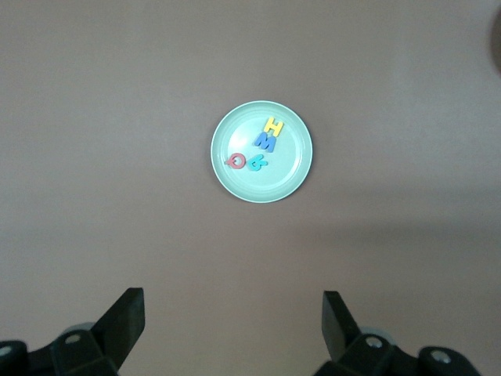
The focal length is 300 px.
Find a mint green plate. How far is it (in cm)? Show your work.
Pixel: (277, 179)
Opposite edges: (210, 151), (311, 151)
Size in pixels = 311 - 210 = 101 px
True size ~ 20.0 cm
Distance = focal length * true size / size in pixels = 300 * 20.0 / 101 = 59.4 cm
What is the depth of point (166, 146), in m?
0.632
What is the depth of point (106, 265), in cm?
67.0
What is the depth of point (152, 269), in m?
0.666
